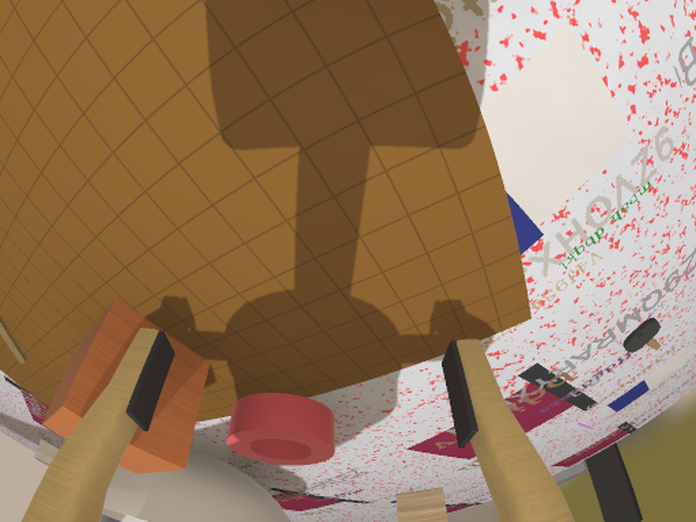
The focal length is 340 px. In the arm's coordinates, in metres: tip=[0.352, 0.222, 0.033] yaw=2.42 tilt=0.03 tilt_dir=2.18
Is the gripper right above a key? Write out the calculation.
Key: pixel (643, 336)
Spot straight below the gripper: (306, 300)
Error right in the picture: about 0.182 m
Error up in the picture: about -0.036 m
Picture right, in the arm's axes = (cos(yaw), sin(yaw)) = (cos(2.42), sin(2.42)) = (-0.751, 0.661)
Picture up, in the arm's axes = (-sin(yaw), cos(yaw)) = (-0.661, -0.751)
Move = error right * picture right + error up * picture up = 0.182 * (-0.751, 0.661) + (-0.036) * (-0.661, -0.751) = (-0.113, 0.147) m
Target = tip + move = (0.352, 0.222) + (-0.113, 0.147) = (0.239, 0.369) m
Length of the move = sqrt((-0.113)^2 + 0.147^2) = 0.185 m
Lined up (within 0.02 m)? 0.185 >= 0.02, so no
